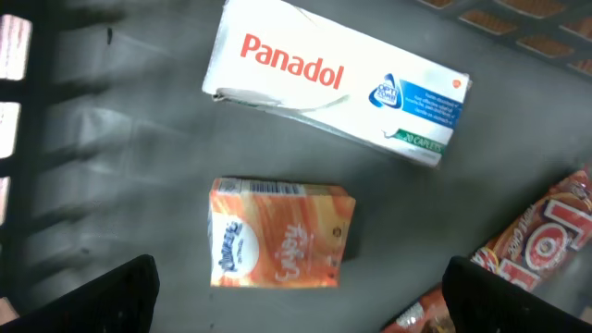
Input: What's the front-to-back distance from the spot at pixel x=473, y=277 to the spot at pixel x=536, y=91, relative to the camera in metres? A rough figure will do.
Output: approx. 0.10 m
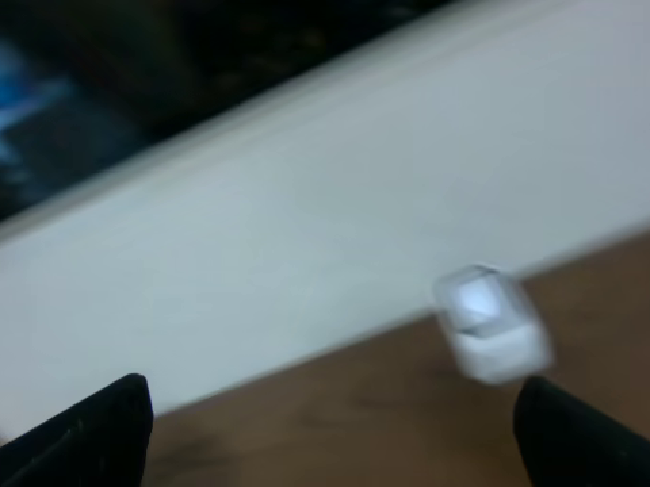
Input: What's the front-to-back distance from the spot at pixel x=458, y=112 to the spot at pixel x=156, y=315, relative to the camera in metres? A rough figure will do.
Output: approx. 0.14 m
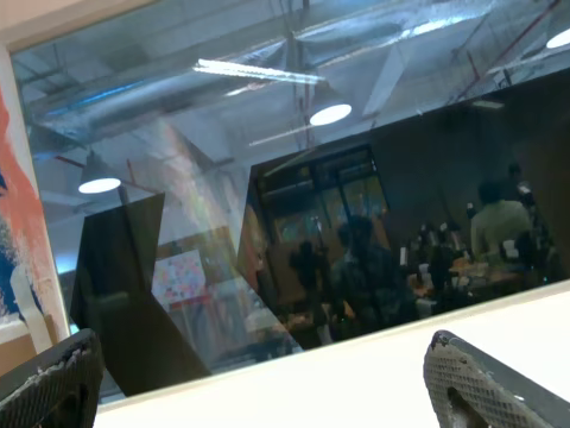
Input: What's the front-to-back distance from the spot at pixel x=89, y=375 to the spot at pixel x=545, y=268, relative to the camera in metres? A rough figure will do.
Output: approx. 0.74 m
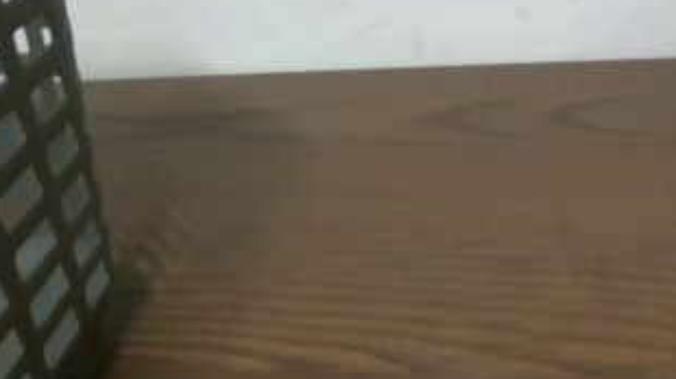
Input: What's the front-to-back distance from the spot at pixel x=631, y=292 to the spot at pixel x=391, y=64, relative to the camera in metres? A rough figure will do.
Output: approx. 0.28 m
